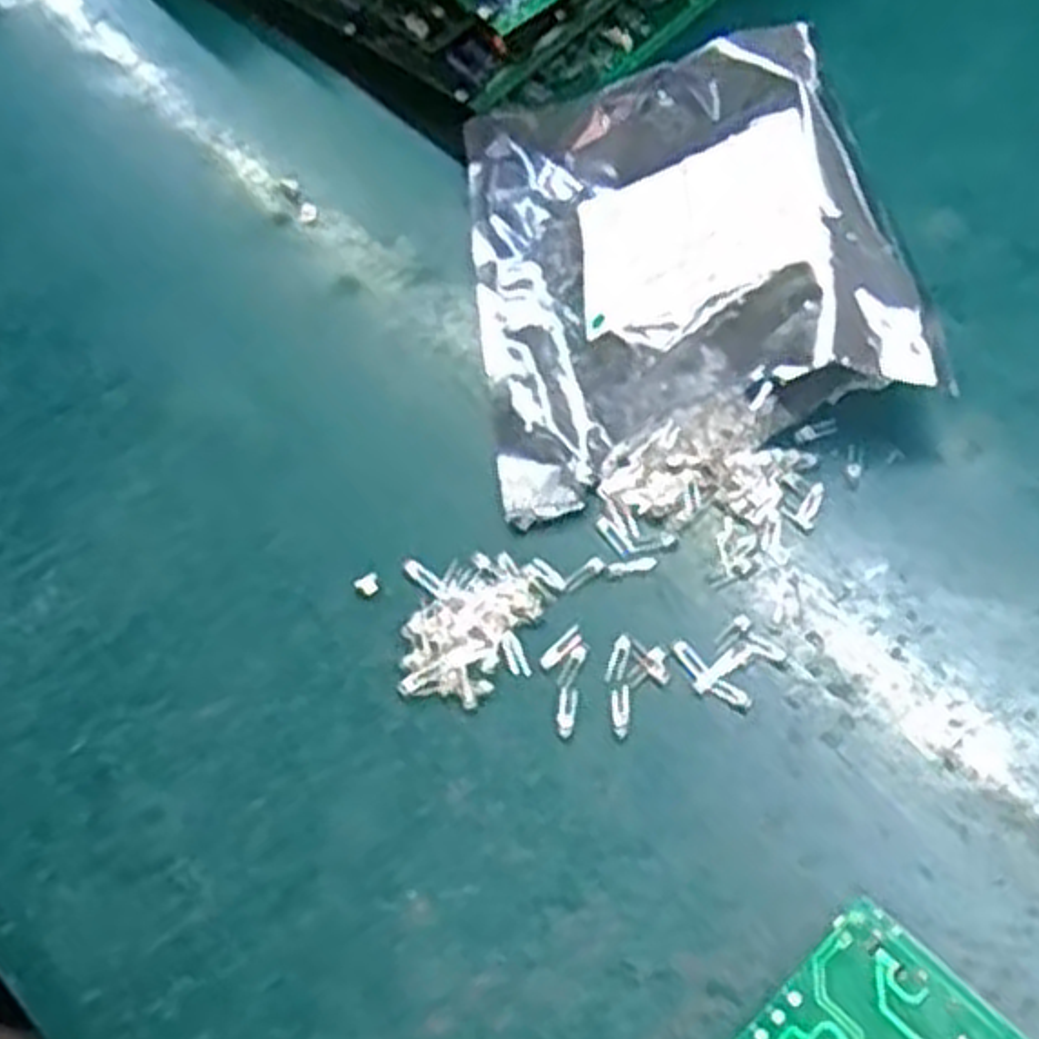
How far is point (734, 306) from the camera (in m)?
0.335
